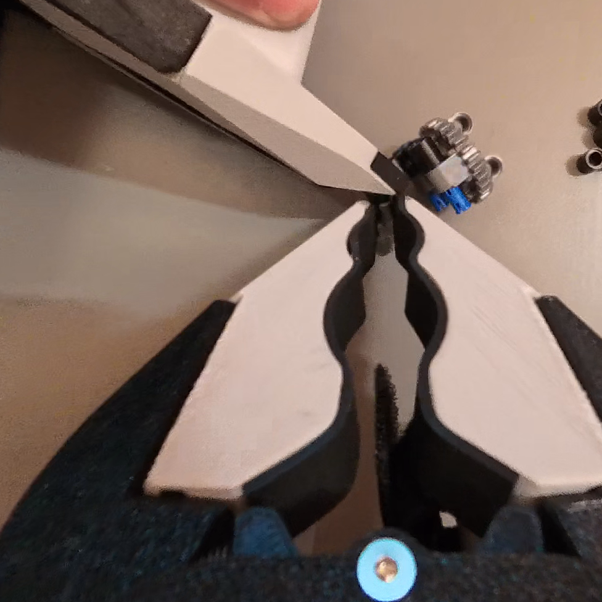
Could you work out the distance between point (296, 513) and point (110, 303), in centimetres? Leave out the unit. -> 13
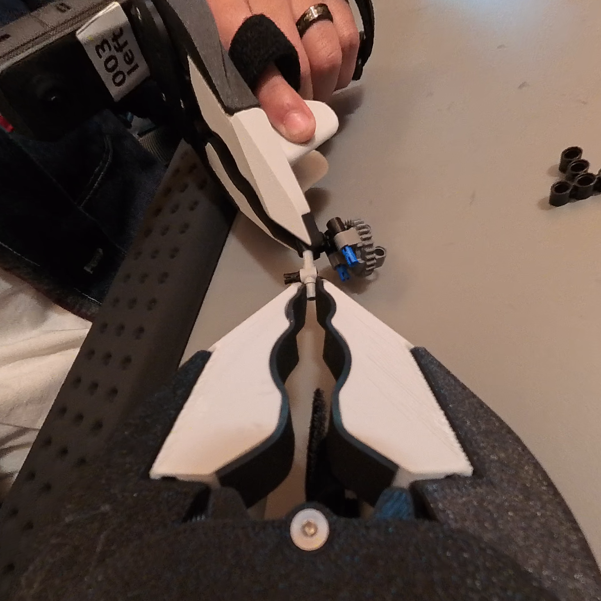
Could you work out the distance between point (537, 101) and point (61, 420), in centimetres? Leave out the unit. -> 35
